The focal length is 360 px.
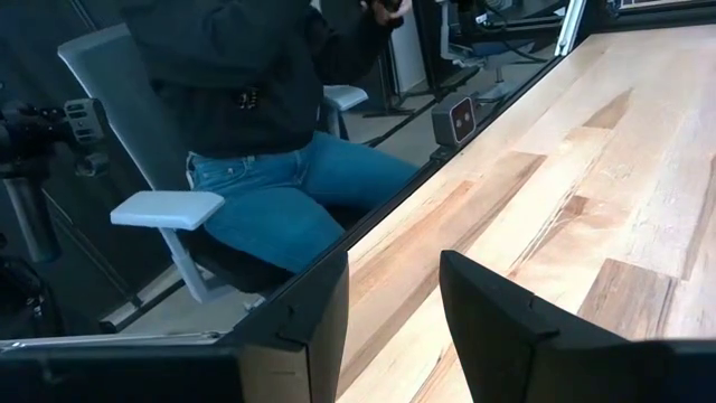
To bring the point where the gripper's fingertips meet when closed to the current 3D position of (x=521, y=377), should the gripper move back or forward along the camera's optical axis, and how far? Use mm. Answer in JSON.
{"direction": "back", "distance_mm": 47}

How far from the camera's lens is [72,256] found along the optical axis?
125.8 centimetres

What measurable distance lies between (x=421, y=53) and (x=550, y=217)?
3051mm

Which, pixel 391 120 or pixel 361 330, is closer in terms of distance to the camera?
pixel 361 330

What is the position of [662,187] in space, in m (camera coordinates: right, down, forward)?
(0.244, -0.014, 0.295)

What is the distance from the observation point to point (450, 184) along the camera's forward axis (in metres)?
0.383

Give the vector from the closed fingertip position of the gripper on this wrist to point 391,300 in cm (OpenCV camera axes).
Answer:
(0.8, 5.6, 17.0)

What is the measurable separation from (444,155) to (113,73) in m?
0.592

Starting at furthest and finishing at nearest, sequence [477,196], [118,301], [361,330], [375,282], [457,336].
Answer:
[118,301] > [477,196] > [375,282] > [361,330] > [457,336]

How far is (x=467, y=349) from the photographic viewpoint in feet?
0.280

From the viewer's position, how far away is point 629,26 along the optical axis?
0.620 metres

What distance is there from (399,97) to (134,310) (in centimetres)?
256.0

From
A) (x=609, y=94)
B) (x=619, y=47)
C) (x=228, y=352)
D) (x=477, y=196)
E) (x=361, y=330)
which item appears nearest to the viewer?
(x=228, y=352)

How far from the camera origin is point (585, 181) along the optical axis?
0.328 m

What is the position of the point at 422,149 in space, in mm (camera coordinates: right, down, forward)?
(368, -361, 2408)

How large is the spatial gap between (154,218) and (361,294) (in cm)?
36.7

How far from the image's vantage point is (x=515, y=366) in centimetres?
6.4

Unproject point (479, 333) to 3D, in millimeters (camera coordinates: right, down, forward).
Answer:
(24, 28, 78)

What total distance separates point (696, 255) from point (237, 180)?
23.72 inches

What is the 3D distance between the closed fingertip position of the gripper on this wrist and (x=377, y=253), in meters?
0.219

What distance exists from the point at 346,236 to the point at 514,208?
0.520ft

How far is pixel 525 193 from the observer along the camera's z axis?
1.109 feet

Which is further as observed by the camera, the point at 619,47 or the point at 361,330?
the point at 619,47

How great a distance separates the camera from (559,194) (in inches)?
12.73

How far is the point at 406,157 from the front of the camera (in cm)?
237.9

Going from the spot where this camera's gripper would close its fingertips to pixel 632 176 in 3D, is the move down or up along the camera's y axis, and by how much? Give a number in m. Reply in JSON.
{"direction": "up", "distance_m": 0.043}

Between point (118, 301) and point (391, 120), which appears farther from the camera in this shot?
point (391, 120)
